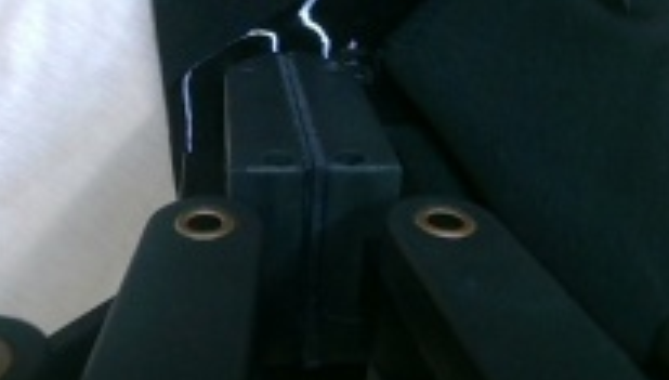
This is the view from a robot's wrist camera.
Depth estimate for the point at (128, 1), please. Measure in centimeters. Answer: I'd estimate 11.8 centimeters.
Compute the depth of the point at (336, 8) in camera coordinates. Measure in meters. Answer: Estimated at 0.111 meters.
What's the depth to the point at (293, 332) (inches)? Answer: Estimated at 3.6 inches.
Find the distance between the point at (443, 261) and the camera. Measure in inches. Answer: The point at (443, 261) sits about 2.9 inches away.
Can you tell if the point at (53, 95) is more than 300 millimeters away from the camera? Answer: No.
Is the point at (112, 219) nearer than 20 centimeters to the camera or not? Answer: Yes.
